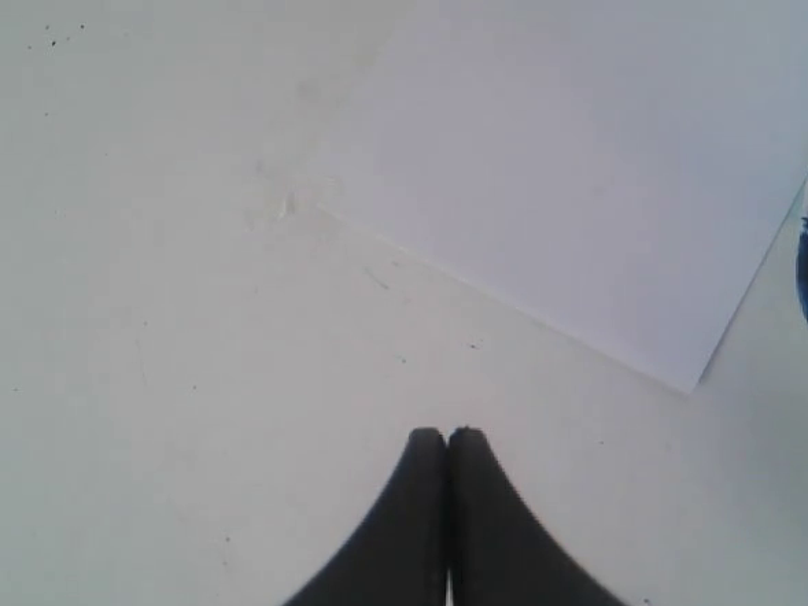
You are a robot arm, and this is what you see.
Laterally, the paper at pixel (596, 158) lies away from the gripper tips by 7.0 centimetres right.
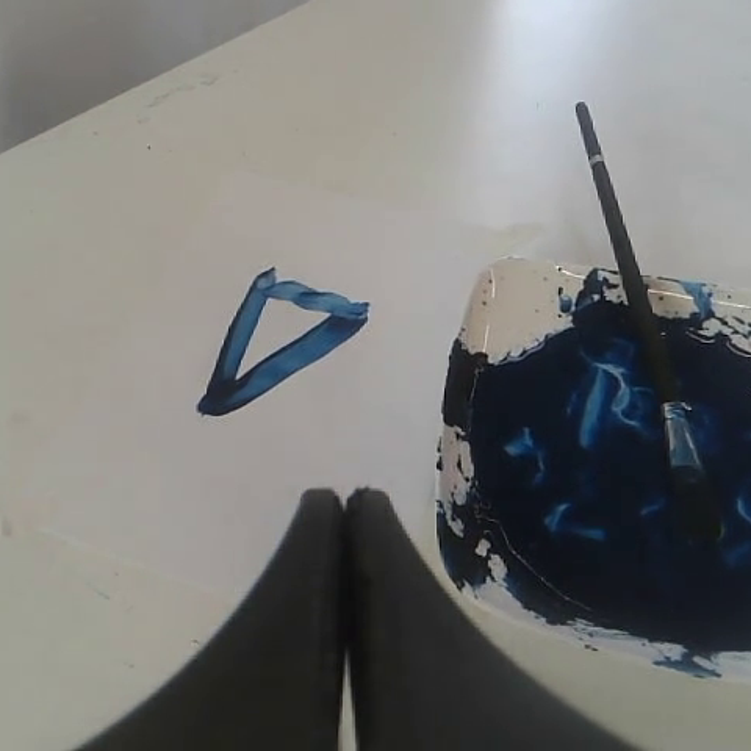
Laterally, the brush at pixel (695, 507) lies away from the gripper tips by 18.5 centimetres right.
